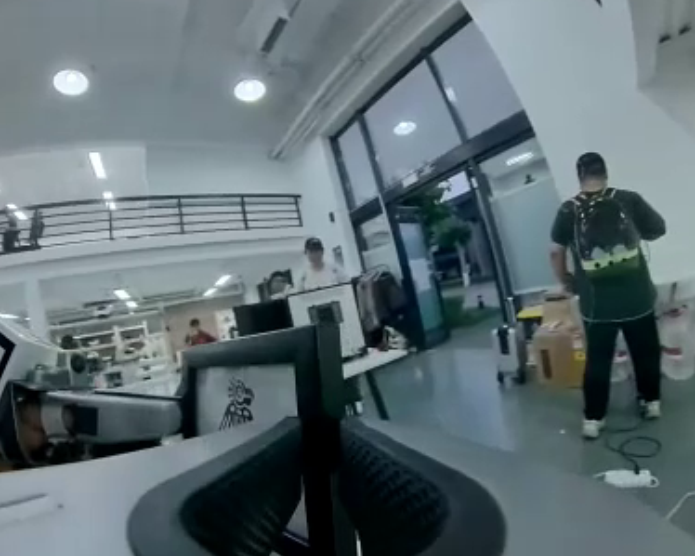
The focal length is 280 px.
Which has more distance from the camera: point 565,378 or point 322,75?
point 322,75

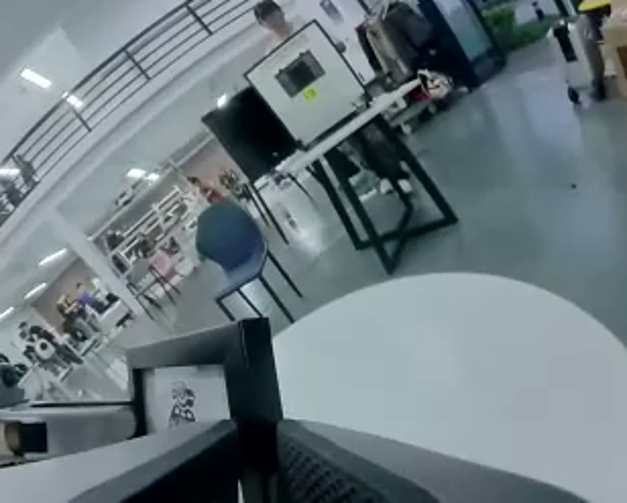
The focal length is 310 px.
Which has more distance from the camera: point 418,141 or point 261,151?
point 418,141

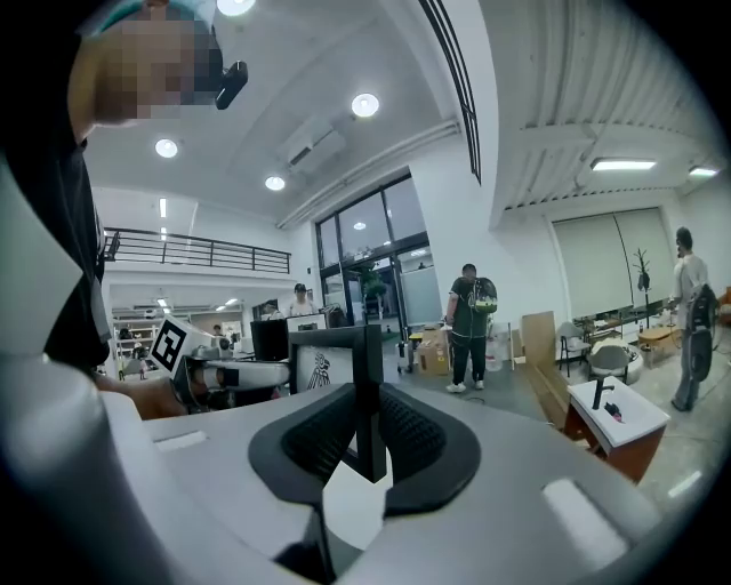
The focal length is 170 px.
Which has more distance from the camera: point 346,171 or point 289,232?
point 289,232

